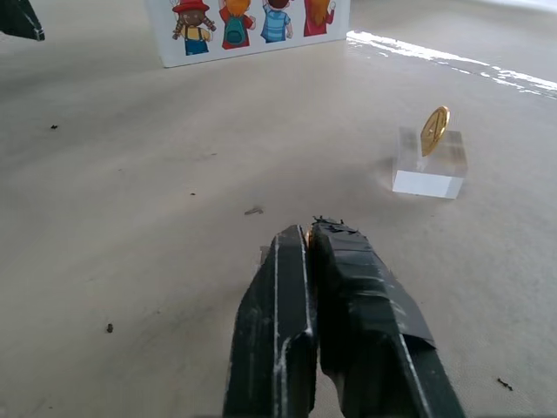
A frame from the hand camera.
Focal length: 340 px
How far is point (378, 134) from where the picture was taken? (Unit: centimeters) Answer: 19.3 centimeters
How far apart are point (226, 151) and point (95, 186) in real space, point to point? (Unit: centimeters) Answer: 7.0 centimeters
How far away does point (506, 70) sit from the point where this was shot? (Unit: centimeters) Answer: 25.0 centimeters
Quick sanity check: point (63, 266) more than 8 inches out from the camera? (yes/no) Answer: no
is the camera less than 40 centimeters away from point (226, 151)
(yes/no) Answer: yes
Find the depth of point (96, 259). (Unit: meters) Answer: 0.143 meters
